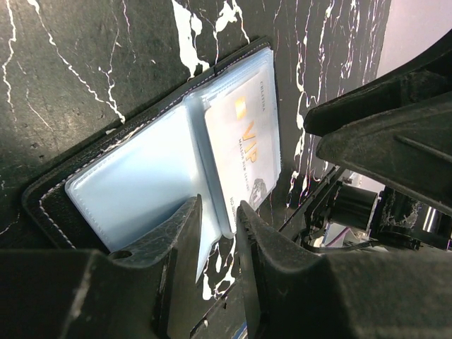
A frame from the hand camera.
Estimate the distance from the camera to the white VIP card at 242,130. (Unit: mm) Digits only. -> 153
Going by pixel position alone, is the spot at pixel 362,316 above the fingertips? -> no
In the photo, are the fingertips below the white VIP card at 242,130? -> yes
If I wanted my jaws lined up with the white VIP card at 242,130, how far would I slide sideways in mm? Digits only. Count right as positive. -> +13
